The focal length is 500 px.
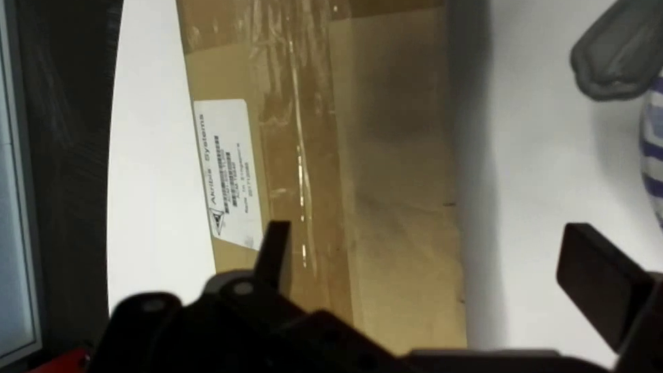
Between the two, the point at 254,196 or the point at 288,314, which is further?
the point at 254,196

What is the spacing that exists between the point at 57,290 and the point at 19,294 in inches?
9.56

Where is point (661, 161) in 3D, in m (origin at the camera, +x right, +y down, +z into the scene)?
(0.110, -0.008, 0.168)

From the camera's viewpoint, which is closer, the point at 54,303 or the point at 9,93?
the point at 9,93

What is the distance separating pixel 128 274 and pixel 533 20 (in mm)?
386

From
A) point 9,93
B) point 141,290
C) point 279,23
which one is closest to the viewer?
point 279,23

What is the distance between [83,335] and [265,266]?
102.35 inches

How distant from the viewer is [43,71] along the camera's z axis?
197.7cm

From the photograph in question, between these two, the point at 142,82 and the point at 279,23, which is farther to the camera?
the point at 142,82

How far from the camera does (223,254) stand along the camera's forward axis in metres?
0.289

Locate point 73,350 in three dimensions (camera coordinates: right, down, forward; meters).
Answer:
(-1.261, 0.804, 2.448)

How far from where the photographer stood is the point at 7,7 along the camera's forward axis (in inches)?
78.86

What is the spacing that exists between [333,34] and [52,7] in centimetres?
203.5

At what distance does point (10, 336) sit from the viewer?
2.482 meters

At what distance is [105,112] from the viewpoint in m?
1.791

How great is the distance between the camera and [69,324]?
241.1cm

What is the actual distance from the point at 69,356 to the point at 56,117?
3.944ft

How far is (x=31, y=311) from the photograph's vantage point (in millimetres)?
2521

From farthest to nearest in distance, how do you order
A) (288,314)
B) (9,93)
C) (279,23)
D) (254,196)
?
(9,93) → (254,196) → (279,23) → (288,314)

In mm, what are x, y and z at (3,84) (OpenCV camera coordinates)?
(-1395, -435, 2117)

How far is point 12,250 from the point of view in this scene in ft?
7.757

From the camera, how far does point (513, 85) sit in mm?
225

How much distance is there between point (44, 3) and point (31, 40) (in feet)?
0.651
